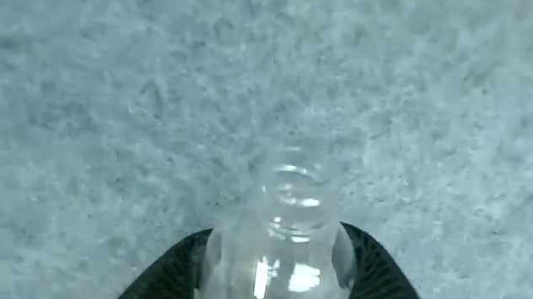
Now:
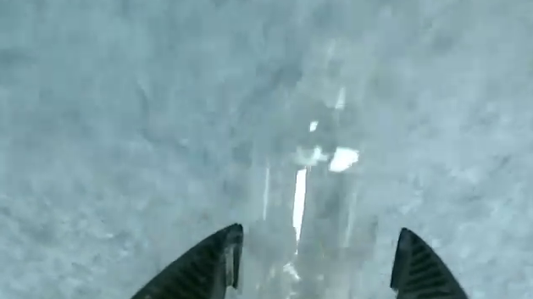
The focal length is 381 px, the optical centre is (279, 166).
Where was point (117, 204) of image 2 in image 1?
[112, 209]
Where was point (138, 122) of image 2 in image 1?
[148, 121]
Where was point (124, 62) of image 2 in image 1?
[141, 53]
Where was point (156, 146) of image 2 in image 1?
[165, 149]
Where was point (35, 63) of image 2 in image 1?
[38, 44]
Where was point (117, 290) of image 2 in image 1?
out of view
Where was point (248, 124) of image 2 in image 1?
[269, 135]
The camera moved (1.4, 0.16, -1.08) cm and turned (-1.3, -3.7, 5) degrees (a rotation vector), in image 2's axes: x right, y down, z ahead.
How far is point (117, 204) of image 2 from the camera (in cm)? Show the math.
Same point in image 1: (112, 209)
Lens distortion: small
With the camera's turn undone = (112, 209) rotated by (1.3, 3.7, -5) degrees = (145, 212)
Shift in x = 145 − 117 = 28 px
Pixels from centre = 145 − 279 = -134 px
Depth = (focal length × move right − pixels from centre × move ahead) ÷ shift = (381 × 1.4 − (-134) × (-1.08)) ÷ 28 = (533.4 − 144.72) ÷ 28 = 388.68 ÷ 28 = 13.9 cm
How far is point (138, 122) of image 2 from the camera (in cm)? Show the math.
Same point in image 1: (148, 121)
Lens distortion: small
With the camera's turn undone = (148, 121) rotated by (1.3, 3.7, -5) degrees = (171, 124)
Shift in x = 171 − 138 = 33 px
Pixels from centre = 171 − 279 = -108 px
Depth = (focal length × move right − pixels from centre × move ahead) ÷ shift = (381 × 1.4 − (-108) × (-1.08)) ÷ 33 = (533.4 − 116.64) ÷ 33 = 416.76 ÷ 33 = 12.6 cm
